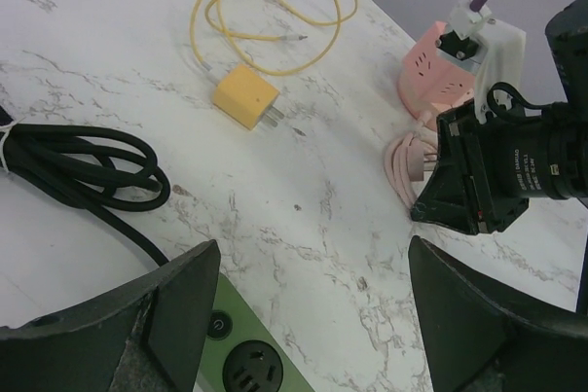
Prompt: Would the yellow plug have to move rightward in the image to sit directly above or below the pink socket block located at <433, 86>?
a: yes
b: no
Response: a

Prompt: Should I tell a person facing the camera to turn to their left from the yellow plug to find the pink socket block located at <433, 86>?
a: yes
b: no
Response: a

